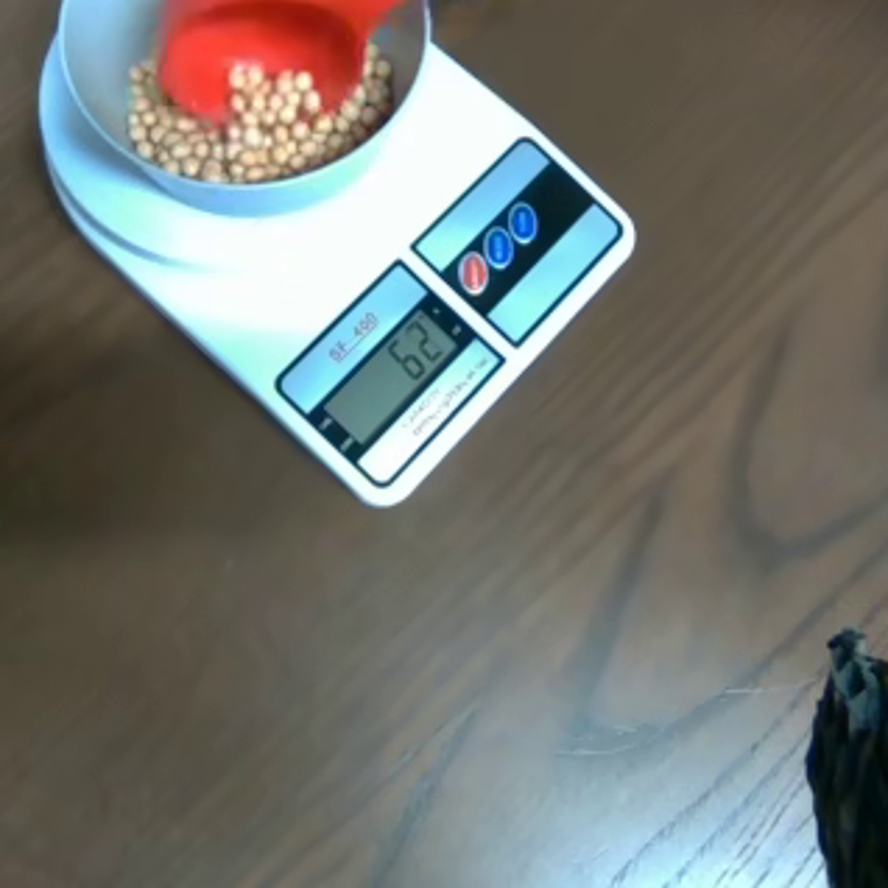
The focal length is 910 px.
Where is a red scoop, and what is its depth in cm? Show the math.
Location: (263, 9)
Endpoints: (162, 30), (374, 26)
Span in the image = sqrt((374 - 162)**2 + (30 - 26)**2) = 212 px
Actual span ~ 6.7 cm
Distance from the camera = focal length * actual span / span in the image = 910 * 6.7 / 212 = 28.8 cm
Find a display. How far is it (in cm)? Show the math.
Location: (420, 347)
Endpoints: (343, 425), (440, 329)
Span in the image = sqrt((440 - 343)**2 + (425 - 329)**2) = 136 px
Actual span ~ 5.1 cm
Distance from the camera = focal length * actual span / span in the image = 910 * 5.1 / 136 = 34.1 cm
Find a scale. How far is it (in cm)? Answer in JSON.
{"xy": [375, 305], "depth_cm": 33.7}
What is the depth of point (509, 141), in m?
0.360
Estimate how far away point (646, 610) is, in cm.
33.2
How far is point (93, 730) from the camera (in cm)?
31.1
